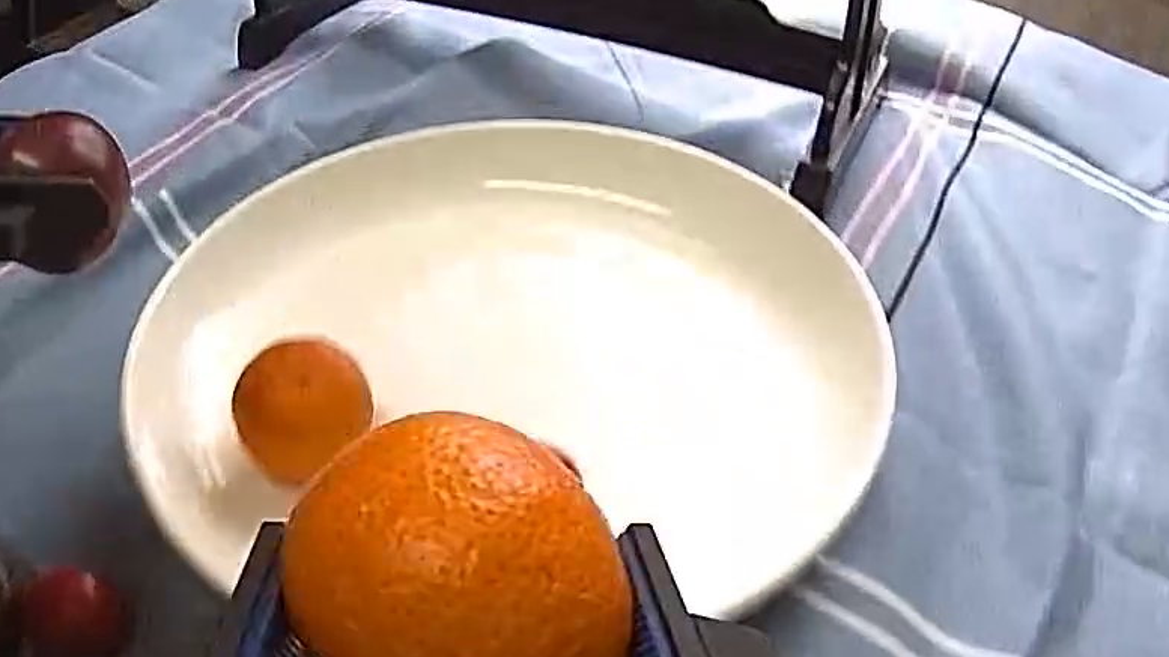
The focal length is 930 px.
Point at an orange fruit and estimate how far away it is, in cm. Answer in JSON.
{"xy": [300, 400], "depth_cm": 27.7}
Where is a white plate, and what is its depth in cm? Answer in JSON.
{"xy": [608, 290], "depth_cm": 35.4}
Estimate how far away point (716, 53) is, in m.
0.444
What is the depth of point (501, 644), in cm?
8.8
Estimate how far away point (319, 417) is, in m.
0.277
